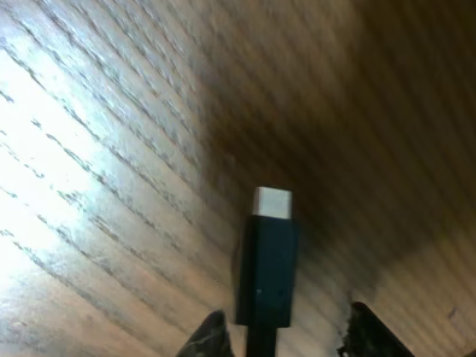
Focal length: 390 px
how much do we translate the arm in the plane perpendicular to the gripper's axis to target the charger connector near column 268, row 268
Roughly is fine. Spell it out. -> zero centimetres to the left, two centimetres up
